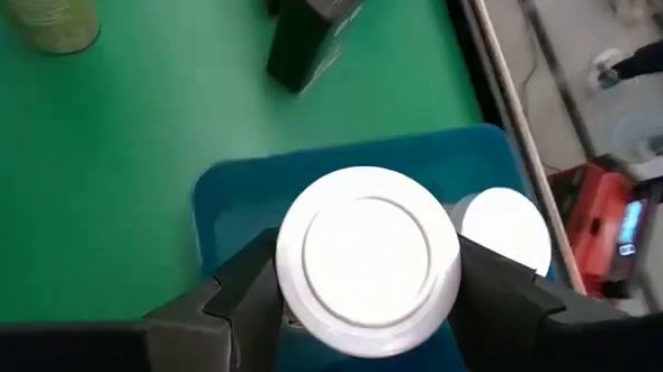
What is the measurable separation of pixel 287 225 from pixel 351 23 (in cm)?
17.5

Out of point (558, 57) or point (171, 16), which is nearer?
point (171, 16)

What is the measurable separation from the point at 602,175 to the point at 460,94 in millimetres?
938

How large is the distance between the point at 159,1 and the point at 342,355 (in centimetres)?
26.6

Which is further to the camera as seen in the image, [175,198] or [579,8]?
[579,8]

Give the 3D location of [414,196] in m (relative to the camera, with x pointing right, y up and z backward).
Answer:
(0.021, -0.003, -0.093)

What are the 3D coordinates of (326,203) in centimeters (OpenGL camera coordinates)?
(-0.1, -0.4, -9.1)

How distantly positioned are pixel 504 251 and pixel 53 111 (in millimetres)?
255

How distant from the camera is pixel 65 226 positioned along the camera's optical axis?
202 millimetres

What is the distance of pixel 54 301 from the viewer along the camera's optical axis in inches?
7.57

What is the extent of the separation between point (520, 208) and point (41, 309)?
24.2 cm

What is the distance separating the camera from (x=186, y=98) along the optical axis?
0.24m

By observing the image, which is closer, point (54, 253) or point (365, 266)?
point (365, 266)

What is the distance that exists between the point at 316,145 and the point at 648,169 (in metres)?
1.62

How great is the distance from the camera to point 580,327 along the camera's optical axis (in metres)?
0.05

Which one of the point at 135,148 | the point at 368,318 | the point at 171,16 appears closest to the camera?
the point at 368,318

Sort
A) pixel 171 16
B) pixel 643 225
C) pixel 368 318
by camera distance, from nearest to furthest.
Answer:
pixel 368 318, pixel 171 16, pixel 643 225

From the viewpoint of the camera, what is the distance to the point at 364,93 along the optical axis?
0.28 meters

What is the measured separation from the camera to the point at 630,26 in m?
1.91

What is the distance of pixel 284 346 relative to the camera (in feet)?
0.71

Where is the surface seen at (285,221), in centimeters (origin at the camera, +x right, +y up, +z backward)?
(-1.1, -0.9, -9.0)

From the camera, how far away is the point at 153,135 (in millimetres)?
228

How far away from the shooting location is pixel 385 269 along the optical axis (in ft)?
0.28
